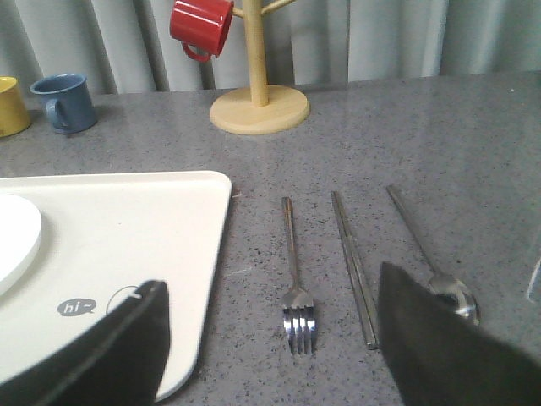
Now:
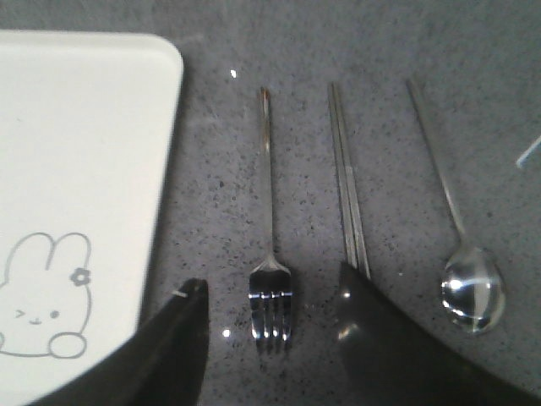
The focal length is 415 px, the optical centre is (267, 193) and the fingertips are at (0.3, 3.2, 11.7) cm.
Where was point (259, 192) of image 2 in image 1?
[286, 255]
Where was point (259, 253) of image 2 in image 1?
[288, 290]
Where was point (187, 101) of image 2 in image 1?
[233, 208]
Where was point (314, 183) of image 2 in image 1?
[325, 248]
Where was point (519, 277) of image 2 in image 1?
[488, 298]
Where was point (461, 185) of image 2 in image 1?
[435, 245]
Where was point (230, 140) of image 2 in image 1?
[264, 227]
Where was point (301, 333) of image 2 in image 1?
[323, 340]
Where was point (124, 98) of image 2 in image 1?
[191, 207]
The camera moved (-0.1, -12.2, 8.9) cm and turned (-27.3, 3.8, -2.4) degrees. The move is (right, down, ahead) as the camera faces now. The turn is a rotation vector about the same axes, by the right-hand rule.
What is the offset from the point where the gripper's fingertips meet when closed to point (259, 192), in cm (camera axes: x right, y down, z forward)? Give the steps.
Match in image 1: (286, 255)
Lens distortion: small
Without the rotation = (286, 255) rotated by (27.3, -3.8, 2.4) degrees = (260, 52)
Disparity in y = 52 - 192 = -140 px
Pixels from centre = 52 - 193 = -141 px
Depth = (focal length × move down - pixels from centre × move ahead) / disparity = (415 × (-12.2) - (-141) × 8.9) / (-140) = (-5063 - (-1254.9)) / (-140) = -3808.1 / (-140) = 27.2 cm
Right of the camera = (x - centre x) × depth / focal length = (259 - 267) × 27.2 / 415 = -0.5 cm
Down from the camera = (y - centre y) × depth / focal length = (192 - 193) × 27.2 / 415 = -0.1 cm
Offset = (right, down, depth) - fingertips = (-0.5, -0.1, 27.2) - (0.3, 3.2, 11.7) = (-0.8, -3.3, 15.5) cm
Between the fingers? no
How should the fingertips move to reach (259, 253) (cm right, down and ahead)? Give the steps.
Match in image 1: (288, 290)
Lens distortion: small
Without the rotation = (288, 290) rotated by (27.3, -3.8, 2.4) degrees = (260, 89)
Disparity in y = 89 - 253 = -164 px
Pixels from centre = 89 - 193 = -104 px
Depth = (focal length × move down - pixels from centre × move ahead) / disparity = (415 × (-12.2) - (-104) × 8.9) / (-164) = (-5063 - (-925.6)) / (-164) = -4137.4 / (-164) = 25.2 cm
Right of the camera = (x - centre x) × depth / focal length = (259 - 267) × 25.2 / 415 = -0.5 cm
Down from the camera = (y - centre y) × depth / focal length = (253 - 193) × 25.2 / 415 = 3.6 cm
Offset = (right, down, depth) - fingertips = (-0.5, 3.6, 25.2) - (0.3, 3.2, 11.7) = (-0.8, 0.4, 13.5) cm
Between the fingers? no
